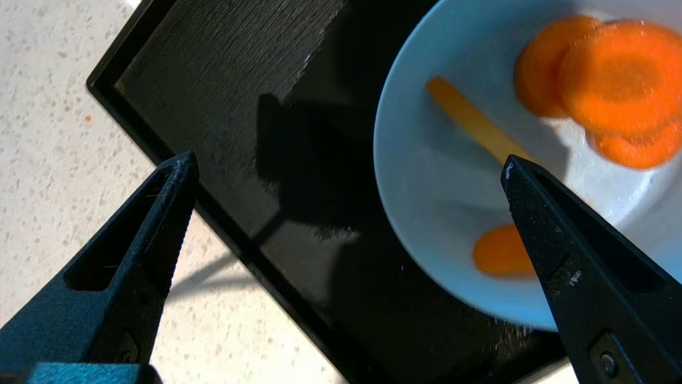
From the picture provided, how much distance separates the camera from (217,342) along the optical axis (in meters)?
0.230

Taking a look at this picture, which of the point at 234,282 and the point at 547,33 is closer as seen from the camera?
the point at 547,33

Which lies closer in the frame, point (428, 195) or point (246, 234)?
point (428, 195)

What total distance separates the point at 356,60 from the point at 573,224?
119 millimetres

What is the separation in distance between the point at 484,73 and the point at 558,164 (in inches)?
1.92

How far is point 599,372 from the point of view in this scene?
0.270ft

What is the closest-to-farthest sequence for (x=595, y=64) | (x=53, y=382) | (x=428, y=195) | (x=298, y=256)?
(x=53, y=382)
(x=595, y=64)
(x=428, y=195)
(x=298, y=256)

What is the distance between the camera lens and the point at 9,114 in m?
0.223

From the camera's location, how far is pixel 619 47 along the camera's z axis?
137 millimetres

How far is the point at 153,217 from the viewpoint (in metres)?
0.091

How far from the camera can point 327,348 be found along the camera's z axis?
21.2 centimetres

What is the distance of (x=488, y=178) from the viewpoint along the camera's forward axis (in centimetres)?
18.6

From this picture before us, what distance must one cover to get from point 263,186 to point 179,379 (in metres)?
0.135

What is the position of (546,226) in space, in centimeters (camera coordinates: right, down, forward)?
(4.9, 0.8, 10.3)

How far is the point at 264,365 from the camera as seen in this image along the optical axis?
8.97 inches

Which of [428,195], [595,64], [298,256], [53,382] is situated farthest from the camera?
[298,256]

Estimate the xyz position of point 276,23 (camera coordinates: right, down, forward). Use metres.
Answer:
(-0.031, -0.078, 0.188)

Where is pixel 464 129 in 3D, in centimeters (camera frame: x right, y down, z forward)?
(5.1, -2.6, 17.7)

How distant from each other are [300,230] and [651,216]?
0.491 feet

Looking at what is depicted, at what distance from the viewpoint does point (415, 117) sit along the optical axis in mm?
169

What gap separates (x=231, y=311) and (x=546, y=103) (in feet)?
0.599

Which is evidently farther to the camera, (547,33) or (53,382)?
(547,33)

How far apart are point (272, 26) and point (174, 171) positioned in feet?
0.355
